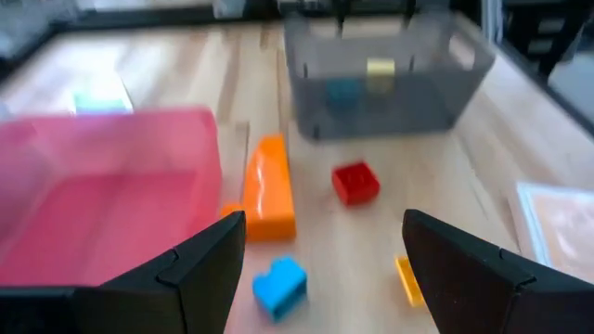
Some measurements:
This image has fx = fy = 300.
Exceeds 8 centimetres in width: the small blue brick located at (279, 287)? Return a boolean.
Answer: false
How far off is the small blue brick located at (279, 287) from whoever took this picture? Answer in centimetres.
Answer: 18.8 centimetres
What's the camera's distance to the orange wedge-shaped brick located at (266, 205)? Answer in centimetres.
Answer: 23.2 centimetres
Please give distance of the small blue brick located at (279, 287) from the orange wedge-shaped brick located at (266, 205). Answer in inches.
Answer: 2.5 inches
